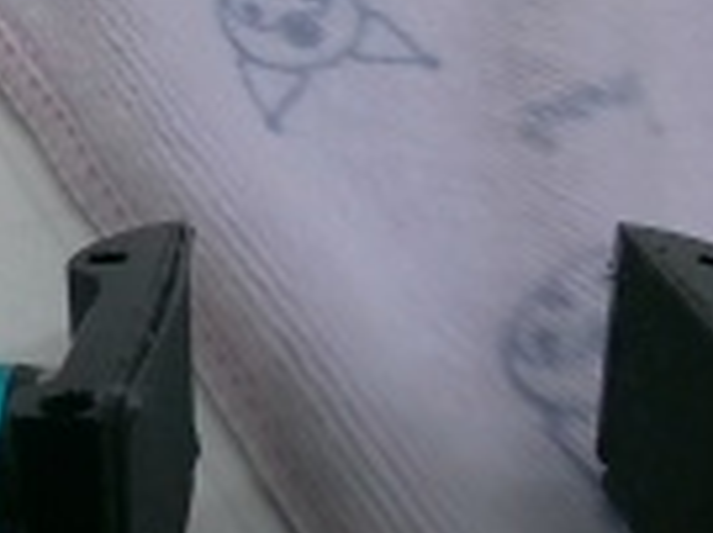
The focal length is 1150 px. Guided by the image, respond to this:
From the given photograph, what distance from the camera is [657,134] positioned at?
0.147m

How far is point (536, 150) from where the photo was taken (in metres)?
0.136

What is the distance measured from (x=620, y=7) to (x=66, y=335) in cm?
9.1

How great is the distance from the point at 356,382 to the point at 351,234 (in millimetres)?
19

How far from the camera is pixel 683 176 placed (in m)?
0.144

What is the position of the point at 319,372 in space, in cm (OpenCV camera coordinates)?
(-0.3, 0.9, 10.1)

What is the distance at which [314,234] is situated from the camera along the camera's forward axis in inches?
4.42

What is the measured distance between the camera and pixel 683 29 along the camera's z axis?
16.6 centimetres

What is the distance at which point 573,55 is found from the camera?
151 mm

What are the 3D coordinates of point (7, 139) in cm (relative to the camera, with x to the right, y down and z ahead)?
(-4.1, -1.5, 13.2)

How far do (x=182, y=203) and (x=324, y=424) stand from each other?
1.06 inches

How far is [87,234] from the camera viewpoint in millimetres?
119

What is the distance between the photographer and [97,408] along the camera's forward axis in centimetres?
6.9

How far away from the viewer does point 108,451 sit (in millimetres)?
68

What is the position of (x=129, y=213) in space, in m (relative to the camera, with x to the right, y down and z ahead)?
(-0.023, -0.005, 0.113)

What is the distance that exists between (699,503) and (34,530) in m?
0.046
